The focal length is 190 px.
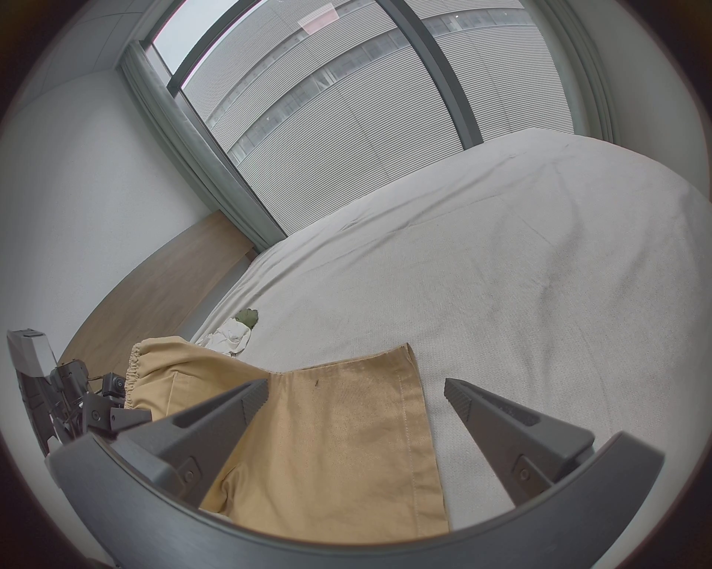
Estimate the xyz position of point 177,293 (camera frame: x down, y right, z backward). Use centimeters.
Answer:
(4.2, -95.7, -80.8)

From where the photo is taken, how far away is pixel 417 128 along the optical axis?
33.46 inches

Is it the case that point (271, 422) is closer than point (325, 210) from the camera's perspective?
Yes

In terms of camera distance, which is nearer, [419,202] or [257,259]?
[419,202]

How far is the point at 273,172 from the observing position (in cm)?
111.0

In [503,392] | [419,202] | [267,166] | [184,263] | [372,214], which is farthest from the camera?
[267,166]

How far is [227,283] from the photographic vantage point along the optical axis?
1162 mm

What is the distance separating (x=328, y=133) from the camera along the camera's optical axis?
0.932m

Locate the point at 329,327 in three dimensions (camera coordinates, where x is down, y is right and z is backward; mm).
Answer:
(70, -42, -318)

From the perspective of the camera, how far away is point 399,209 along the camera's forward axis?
0.539 m

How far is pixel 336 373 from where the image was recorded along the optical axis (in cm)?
22.8

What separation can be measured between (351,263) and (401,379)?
0.302 m

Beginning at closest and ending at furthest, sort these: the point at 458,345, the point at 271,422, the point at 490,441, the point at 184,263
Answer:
1. the point at 490,441
2. the point at 458,345
3. the point at 271,422
4. the point at 184,263

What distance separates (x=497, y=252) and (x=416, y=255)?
0.451ft

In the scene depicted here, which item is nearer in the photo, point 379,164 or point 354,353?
point 354,353

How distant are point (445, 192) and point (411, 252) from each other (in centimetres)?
26.9

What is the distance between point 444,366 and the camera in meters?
0.170

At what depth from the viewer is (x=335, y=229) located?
74.1 cm

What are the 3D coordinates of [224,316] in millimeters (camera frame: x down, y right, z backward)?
(130, -547, -705)

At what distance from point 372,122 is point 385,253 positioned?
95.8 cm

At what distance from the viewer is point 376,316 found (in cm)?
27.8

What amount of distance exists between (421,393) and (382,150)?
1.183 metres

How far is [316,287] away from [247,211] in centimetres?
109.4
